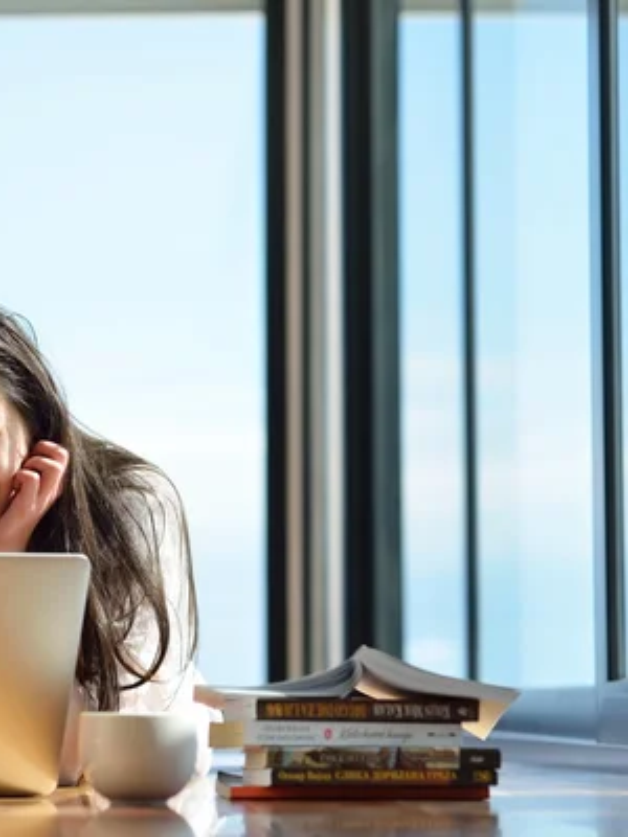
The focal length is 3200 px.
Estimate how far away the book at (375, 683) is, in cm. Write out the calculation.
Opposite edges: (196, 685), (508, 709)
Actual size ≈ 25.7 cm
Size in the image = √((508 - 196)² + (709 - 685)²) = 313 px
Depth = focal length · actual size / size in the image = 3200 · 25.7 / 313 = 262.7 cm
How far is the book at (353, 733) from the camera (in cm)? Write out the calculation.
Opposite edges: (208, 734), (462, 734)
Actual size ≈ 20.6 cm
Size in the image = 462 - 208 = 254 px
Depth = focal length · actual size / size in the image = 3200 · 20.6 / 254 = 259.5 cm
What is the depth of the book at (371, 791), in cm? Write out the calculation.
Opposite edges: (216, 786), (487, 798)
Actual size ≈ 22.2 cm
Size in the image = √((487 - 216)² + (798 - 786)²) = 271 px
Depth = focal length · actual size / size in the image = 3200 · 22.2 / 271 = 262.1 cm
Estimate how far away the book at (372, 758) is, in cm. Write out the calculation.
Opposite edges: (246, 758), (500, 757)
Actual size ≈ 20.7 cm
Size in the image = √((500 - 246)² + (758 - 757)²) = 254 px
Depth = focal length · actual size / size in the image = 3200 · 20.7 / 254 = 260.8 cm
